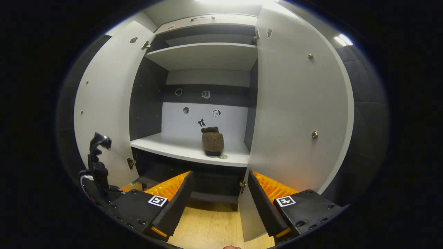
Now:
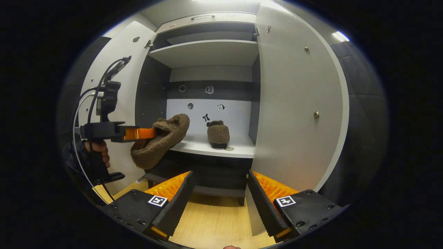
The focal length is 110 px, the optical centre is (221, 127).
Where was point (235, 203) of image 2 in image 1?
[229, 208]
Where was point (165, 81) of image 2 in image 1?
[161, 84]
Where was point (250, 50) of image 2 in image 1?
[248, 54]
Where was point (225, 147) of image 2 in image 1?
[219, 155]
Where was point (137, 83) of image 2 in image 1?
[133, 86]
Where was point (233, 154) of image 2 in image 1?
[226, 162]
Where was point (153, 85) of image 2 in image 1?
[149, 88]
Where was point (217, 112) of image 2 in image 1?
[213, 117]
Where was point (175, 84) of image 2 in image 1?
[172, 87]
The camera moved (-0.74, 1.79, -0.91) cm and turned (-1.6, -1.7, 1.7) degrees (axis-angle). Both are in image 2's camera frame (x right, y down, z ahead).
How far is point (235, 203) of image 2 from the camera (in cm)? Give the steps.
Same point in image 1: (229, 208)
Lens distortion: too large to triangulate
Estimated depth ~ 39.1 cm
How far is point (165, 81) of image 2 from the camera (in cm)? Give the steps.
Same point in image 1: (161, 84)
Lens distortion: too large to triangulate
Estimated depth ~ 53.8 cm
